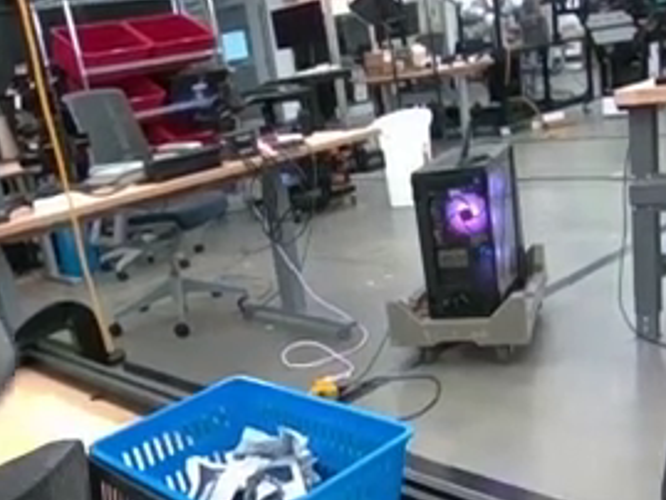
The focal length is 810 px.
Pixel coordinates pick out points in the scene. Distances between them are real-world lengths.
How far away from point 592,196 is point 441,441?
2.238 m

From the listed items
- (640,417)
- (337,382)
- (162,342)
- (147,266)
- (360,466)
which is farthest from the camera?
(147,266)

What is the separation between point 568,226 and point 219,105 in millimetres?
1618

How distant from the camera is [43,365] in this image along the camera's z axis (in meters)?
0.797

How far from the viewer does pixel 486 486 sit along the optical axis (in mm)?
430

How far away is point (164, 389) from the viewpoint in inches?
25.75

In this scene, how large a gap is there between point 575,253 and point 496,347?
96.7 centimetres

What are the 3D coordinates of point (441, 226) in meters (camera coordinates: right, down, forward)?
(0.329, -0.066, 2.490)

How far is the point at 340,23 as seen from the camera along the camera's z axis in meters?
4.168

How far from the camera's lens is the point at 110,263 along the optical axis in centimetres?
398.0

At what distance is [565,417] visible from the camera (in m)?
2.016

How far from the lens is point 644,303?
246.6 cm

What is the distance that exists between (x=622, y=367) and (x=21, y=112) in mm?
2503

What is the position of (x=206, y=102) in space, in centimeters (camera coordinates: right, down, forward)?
(-52.2, -59.5, 333.7)

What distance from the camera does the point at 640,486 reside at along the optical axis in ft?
5.520

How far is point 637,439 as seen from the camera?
6.119 ft

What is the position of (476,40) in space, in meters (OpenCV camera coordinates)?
(0.734, -1.069, 4.305)

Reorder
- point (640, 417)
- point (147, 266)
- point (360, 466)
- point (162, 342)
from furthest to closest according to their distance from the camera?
point (147, 266), point (162, 342), point (640, 417), point (360, 466)

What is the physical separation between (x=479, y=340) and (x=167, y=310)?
1452mm

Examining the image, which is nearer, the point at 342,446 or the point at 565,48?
the point at 342,446

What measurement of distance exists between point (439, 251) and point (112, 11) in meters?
2.424

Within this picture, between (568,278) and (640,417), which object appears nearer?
(640,417)

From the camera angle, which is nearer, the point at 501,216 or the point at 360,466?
the point at 360,466
